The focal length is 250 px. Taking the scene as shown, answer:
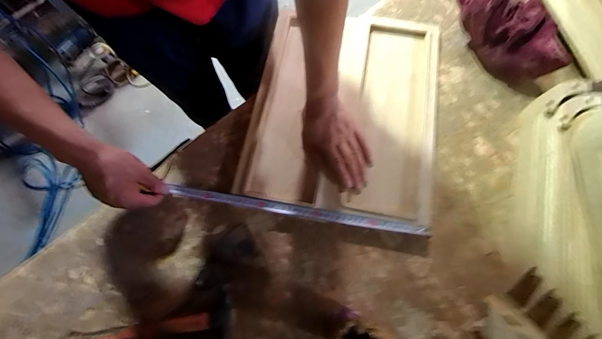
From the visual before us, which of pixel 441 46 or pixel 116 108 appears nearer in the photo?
pixel 441 46

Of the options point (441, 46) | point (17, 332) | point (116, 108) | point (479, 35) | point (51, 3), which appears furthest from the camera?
point (116, 108)

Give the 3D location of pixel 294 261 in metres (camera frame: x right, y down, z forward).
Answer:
(-0.011, 0.161, 0.447)

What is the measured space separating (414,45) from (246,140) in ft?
1.39

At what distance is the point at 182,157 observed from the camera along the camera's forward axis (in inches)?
20.10

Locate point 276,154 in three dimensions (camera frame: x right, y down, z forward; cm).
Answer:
(-4.7, -3.0, 50.2)

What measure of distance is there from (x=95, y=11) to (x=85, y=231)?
377 millimetres

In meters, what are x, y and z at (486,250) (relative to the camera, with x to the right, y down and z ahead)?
(0.323, 0.142, 0.444)

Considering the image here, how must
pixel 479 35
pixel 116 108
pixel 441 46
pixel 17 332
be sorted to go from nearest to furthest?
pixel 17 332, pixel 479 35, pixel 441 46, pixel 116 108

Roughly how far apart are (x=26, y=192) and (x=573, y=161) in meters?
2.36

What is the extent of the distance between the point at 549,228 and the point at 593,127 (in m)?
0.19

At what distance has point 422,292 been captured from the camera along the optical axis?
1.413 ft

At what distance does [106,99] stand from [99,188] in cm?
136.8

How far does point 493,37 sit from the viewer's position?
1.672ft

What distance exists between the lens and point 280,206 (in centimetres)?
45.7

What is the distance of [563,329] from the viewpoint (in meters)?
0.38

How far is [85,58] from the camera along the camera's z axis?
4.958 feet

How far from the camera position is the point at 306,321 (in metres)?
0.41

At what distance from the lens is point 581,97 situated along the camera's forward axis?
0.48 metres

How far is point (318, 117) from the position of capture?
458 mm

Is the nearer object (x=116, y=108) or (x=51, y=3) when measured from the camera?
(x=51, y=3)

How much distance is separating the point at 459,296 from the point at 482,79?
44.1 centimetres

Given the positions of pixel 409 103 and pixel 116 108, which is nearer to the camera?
pixel 409 103
